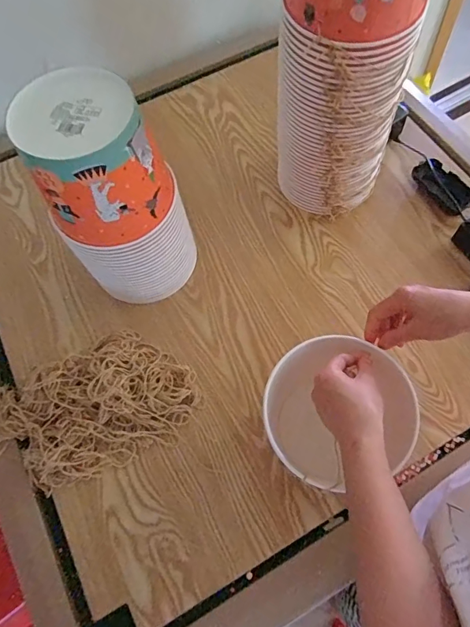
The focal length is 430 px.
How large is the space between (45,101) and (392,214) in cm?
52.1

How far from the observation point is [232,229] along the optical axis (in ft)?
2.334

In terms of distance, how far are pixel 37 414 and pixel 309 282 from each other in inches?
16.77

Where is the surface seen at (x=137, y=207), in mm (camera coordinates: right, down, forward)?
(-111, -122, 495)

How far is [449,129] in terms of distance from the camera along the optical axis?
77.7 cm

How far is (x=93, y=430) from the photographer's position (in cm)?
56.9

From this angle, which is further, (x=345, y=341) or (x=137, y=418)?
(x=137, y=418)

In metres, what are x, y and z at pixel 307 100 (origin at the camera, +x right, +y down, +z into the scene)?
(0.091, -0.265, 0.524)

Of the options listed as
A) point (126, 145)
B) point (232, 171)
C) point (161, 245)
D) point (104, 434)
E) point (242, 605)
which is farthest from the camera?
point (232, 171)

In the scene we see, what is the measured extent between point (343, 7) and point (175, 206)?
33.1cm

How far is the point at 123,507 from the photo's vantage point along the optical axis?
0.552 m

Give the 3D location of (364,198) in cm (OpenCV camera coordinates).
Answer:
(21.7, -19.2, 69.9)

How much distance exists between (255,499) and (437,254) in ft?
1.495

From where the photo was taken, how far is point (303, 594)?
0.508m

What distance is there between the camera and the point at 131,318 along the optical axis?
25.95 inches

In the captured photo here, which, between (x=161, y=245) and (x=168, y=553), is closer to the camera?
(x=168, y=553)

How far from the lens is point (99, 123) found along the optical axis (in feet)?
1.459

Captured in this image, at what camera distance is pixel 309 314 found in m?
0.640

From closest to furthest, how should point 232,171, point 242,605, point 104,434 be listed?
point 242,605 → point 104,434 → point 232,171

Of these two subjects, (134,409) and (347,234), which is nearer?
(134,409)

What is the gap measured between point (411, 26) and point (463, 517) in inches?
19.01

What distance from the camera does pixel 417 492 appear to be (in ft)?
1.759

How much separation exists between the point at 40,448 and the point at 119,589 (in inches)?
7.77
